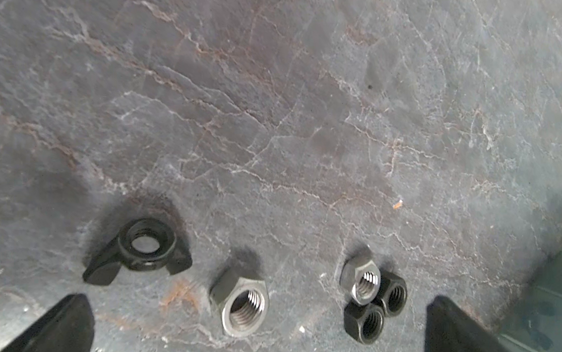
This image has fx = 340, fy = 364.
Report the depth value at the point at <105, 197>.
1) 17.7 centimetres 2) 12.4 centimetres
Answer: 2
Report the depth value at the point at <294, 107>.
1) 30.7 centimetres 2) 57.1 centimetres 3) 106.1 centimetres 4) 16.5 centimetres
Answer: 4
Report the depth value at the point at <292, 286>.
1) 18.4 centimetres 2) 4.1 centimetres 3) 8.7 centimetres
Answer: 1
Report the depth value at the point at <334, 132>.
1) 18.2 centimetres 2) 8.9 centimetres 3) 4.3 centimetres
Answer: 1
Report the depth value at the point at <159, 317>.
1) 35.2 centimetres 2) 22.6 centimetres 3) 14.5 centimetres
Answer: 3
